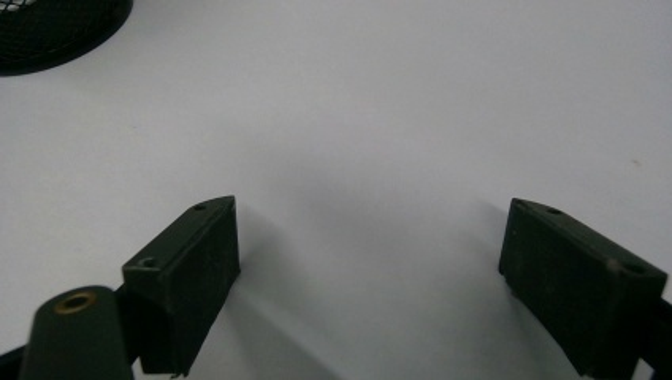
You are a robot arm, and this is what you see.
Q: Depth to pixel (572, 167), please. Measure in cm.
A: Pixel (572, 167) sits about 11.7 centimeters away.
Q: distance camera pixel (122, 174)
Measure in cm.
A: Depth: 11.8 centimeters.
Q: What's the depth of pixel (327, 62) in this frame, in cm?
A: It's about 14.3 centimeters away.
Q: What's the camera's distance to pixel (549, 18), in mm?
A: About 156 millimeters.
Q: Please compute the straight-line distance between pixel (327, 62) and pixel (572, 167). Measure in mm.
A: Approximately 100 millimeters.
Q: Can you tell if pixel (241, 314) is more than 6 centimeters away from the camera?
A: yes
